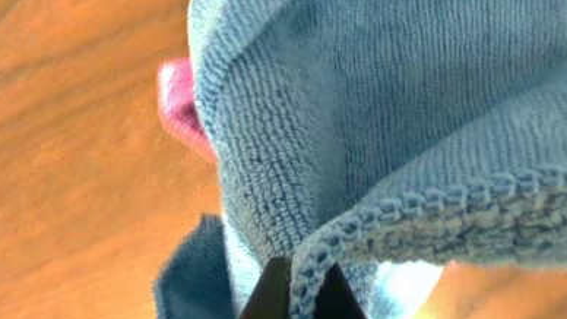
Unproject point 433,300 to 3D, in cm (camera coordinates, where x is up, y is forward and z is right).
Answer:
(-6.6, 22.8, 7.1)

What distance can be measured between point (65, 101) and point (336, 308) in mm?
231

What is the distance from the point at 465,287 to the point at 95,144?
200 mm

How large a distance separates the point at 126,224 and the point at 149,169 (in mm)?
33

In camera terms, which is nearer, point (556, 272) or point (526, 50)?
point (526, 50)

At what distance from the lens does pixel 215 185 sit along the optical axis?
0.244m

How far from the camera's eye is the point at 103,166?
0.257 metres

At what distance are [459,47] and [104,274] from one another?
0.214m

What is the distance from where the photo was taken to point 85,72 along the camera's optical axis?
25.3 centimetres

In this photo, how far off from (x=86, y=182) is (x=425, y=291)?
0.183 meters

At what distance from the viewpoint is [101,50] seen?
0.250 metres

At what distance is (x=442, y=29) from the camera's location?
0.189m

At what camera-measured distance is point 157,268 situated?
0.842ft

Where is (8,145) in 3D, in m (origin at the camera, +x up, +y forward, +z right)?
(0.008, 0.269, -0.155)

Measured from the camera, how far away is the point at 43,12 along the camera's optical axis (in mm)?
255

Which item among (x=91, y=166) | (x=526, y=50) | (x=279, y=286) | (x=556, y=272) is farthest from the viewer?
(x=91, y=166)

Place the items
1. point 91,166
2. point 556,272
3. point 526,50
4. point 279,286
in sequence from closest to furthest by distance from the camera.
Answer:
point 279,286 < point 526,50 < point 556,272 < point 91,166

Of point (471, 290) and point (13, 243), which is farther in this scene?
point (13, 243)

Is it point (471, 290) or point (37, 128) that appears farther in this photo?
point (37, 128)

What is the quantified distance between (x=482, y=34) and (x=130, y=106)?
17.5 centimetres

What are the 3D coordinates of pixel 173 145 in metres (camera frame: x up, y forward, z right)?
(0.007, 0.247, -0.057)

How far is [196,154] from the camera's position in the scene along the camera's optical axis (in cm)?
24.6

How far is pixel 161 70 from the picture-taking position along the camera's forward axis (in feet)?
0.787
